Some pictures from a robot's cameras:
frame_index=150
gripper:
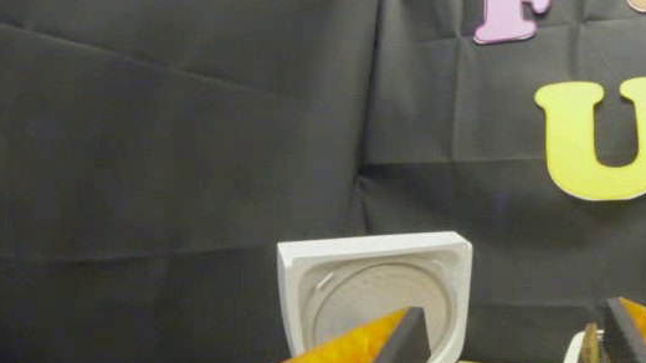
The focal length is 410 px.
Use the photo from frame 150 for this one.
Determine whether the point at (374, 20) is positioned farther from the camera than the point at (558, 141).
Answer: yep
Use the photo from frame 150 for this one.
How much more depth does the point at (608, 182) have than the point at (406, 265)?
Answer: My estimate is 22.5 cm.
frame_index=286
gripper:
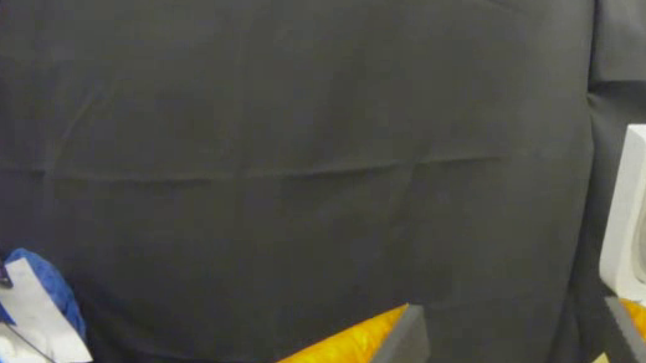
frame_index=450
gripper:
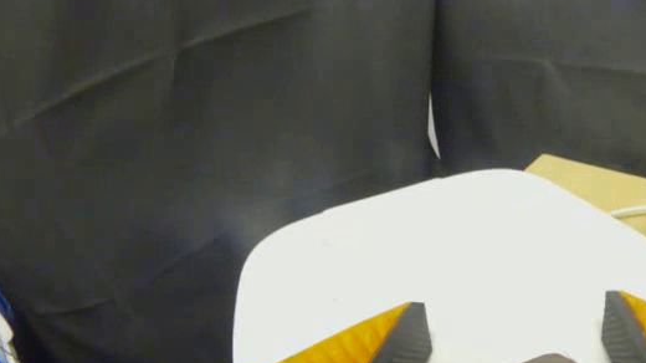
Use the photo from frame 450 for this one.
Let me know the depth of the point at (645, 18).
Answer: 41.6 cm from the camera.
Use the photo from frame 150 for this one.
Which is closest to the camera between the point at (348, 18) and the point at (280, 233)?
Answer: Pretty sure it's the point at (280, 233).
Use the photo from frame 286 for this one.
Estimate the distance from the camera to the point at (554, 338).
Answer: Estimated at 100.3 cm.
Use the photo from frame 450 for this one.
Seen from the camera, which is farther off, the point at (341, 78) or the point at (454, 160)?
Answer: The point at (454, 160), it's more distant.
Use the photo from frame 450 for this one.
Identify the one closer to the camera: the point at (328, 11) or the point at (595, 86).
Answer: The point at (595, 86) is nearer.
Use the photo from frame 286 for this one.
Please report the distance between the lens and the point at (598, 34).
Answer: Roughly 90.4 cm from the viewpoint.
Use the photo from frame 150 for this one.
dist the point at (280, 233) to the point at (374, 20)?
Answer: Roughly 87.7 cm in a straight line.
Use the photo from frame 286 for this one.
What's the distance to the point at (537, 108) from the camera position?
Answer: Estimated at 87.8 cm.
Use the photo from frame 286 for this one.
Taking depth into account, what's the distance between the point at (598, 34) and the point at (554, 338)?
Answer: About 112.2 cm.
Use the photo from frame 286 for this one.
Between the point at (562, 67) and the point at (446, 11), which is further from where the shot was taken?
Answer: Looks like the point at (562, 67).
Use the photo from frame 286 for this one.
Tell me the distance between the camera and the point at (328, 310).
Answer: I'd say 73.9 cm.
